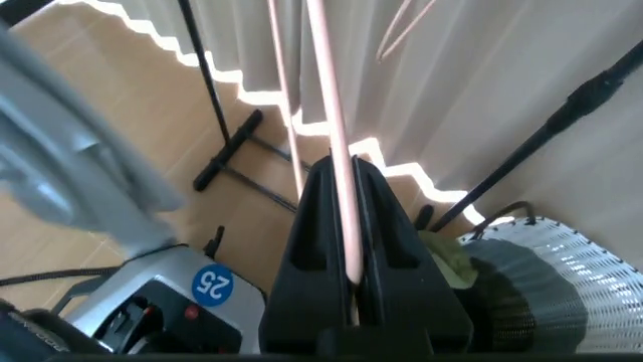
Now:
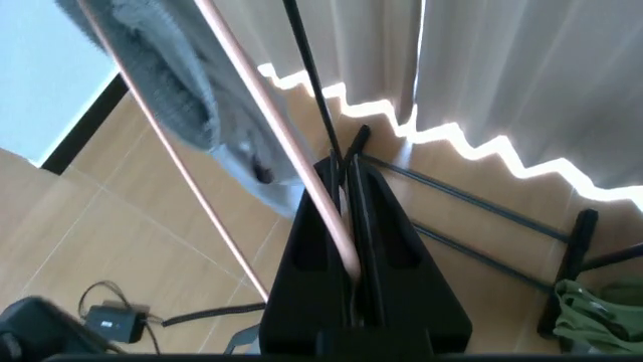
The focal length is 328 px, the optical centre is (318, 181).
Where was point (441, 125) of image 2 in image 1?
[323, 121]
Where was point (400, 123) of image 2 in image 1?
[291, 114]
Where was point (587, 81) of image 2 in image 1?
[425, 93]
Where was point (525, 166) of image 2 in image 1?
[386, 165]
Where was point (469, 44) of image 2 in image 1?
[341, 44]
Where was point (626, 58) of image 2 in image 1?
[447, 77]
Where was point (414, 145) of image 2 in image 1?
[299, 135]
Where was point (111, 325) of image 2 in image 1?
out of view
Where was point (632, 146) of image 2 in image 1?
[460, 156]
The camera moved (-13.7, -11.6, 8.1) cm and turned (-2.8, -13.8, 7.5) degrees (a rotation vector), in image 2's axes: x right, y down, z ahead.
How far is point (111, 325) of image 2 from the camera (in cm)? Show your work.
In image 1: out of view, so can't triangulate
Depth by eye ≈ 106.0 cm
